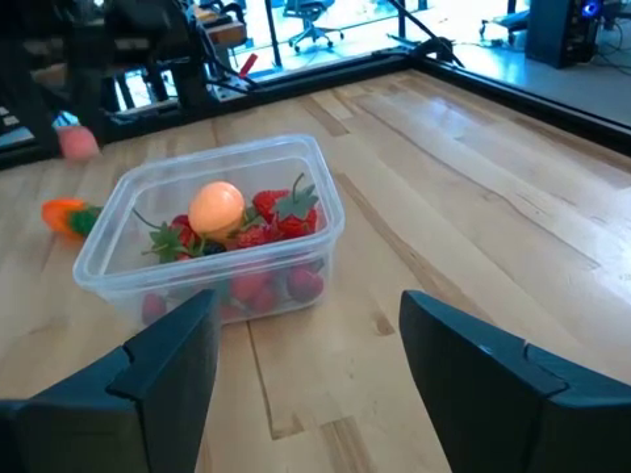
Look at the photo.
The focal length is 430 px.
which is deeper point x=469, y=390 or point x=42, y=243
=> point x=42, y=243
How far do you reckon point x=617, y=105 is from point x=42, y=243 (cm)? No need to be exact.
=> 299
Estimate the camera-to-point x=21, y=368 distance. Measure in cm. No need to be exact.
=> 28
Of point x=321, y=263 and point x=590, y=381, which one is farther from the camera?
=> point x=321, y=263
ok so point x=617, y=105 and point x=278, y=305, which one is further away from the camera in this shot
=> point x=617, y=105
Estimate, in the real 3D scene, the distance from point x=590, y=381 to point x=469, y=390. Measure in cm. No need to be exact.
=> 2
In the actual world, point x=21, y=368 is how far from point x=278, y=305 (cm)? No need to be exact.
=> 18
